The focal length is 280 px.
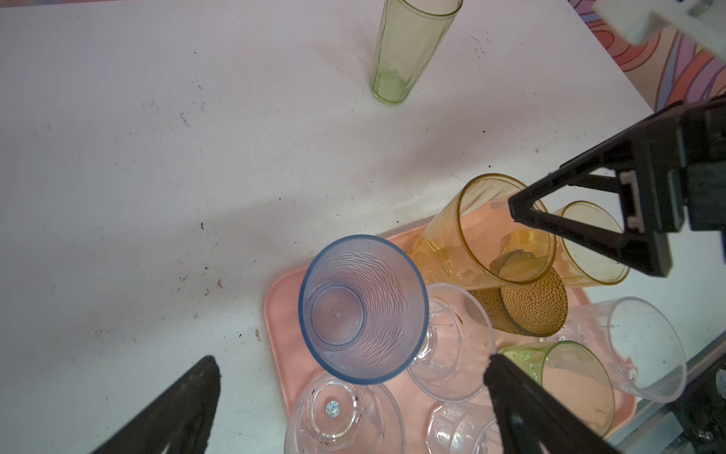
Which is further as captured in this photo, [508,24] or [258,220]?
[508,24]

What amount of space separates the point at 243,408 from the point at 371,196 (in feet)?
0.824

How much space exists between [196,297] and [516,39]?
0.661 m

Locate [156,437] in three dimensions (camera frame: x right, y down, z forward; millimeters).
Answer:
(-52, 49, 70)

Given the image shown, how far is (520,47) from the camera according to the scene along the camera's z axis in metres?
0.521

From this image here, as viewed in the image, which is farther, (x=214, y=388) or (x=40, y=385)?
(x=40, y=385)

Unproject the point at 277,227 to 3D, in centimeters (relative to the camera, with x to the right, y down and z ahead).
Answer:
(-10.0, 0.0, 31.9)

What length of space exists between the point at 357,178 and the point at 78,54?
382 millimetres

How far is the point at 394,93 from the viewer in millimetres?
386

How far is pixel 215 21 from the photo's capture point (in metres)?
0.388

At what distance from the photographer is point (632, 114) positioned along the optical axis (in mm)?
527

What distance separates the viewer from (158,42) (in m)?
0.358

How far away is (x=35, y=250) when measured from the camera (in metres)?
0.260

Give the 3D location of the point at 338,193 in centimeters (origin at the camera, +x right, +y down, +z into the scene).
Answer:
(-3.1, -4.0, 34.9)

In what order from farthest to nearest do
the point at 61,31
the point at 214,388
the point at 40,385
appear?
the point at 61,31 → the point at 40,385 → the point at 214,388

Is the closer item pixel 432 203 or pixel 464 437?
pixel 464 437

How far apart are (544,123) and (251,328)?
0.527 metres

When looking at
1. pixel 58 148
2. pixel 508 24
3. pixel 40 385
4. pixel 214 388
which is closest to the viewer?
pixel 214 388

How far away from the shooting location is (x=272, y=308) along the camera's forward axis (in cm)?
28.9

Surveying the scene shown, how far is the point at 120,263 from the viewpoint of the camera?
273 mm

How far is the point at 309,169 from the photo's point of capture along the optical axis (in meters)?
0.350

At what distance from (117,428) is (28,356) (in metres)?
0.100

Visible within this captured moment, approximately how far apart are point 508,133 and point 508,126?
13 mm
